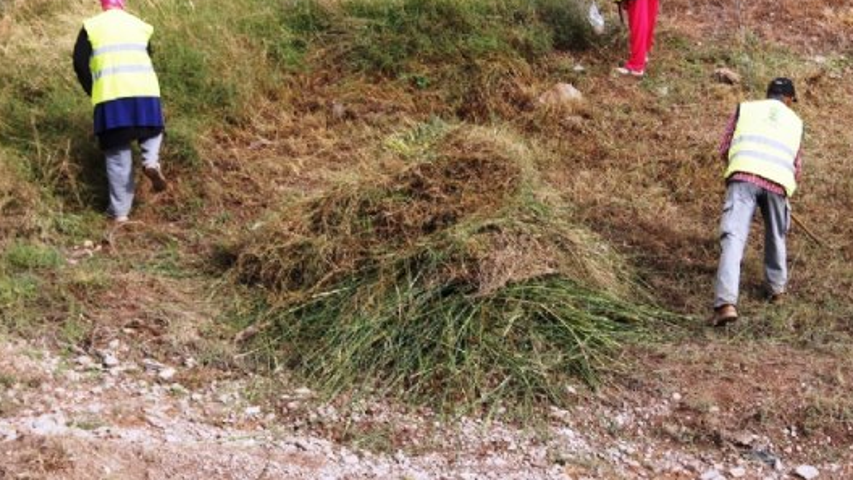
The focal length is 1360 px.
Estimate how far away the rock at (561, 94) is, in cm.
993.0
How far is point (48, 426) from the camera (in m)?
5.926
